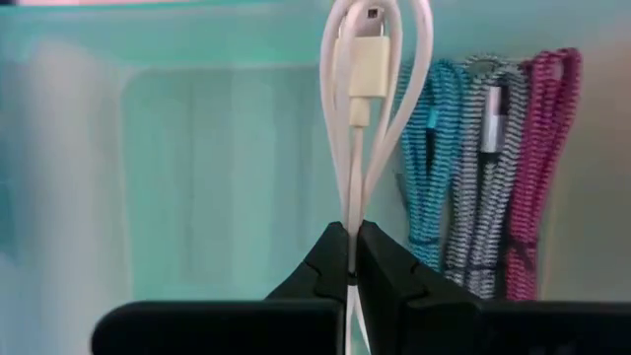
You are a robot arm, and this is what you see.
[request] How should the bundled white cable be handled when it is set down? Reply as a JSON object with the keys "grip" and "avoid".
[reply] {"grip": "hold the bundled cord gently near its middle", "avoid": "bending the cord sharply or pulling on its connector"}
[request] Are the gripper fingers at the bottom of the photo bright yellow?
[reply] No, the gripper fingers are black.
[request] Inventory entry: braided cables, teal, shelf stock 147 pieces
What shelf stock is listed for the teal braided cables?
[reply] 147 pieces
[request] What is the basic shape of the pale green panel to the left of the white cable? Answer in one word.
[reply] Rectangle
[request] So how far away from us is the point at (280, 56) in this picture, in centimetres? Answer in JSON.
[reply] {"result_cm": 16.9}
